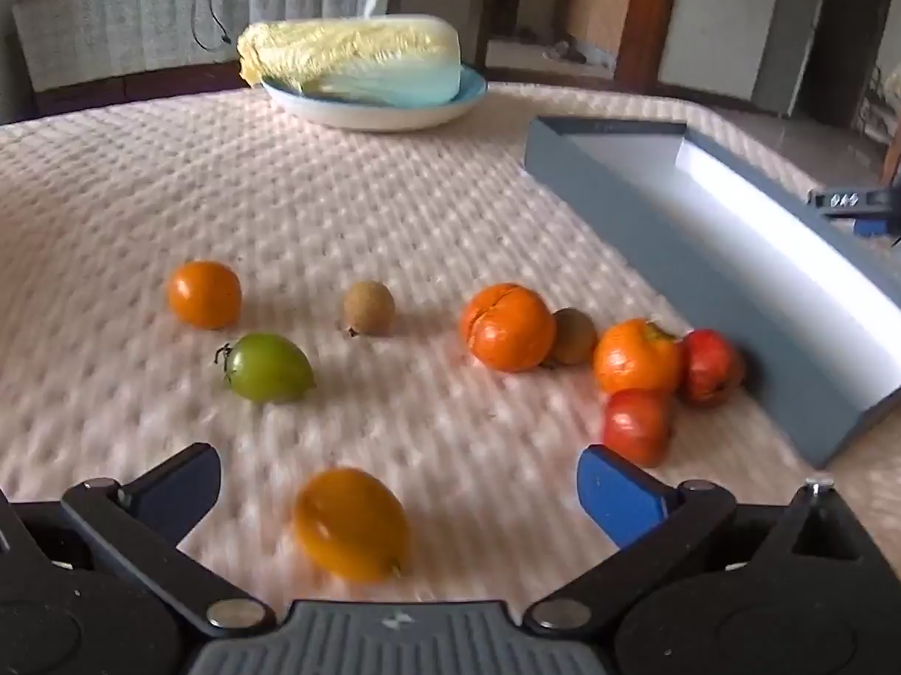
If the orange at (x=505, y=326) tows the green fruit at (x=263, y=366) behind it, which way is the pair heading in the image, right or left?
right
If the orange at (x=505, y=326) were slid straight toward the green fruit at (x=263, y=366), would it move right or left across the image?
left
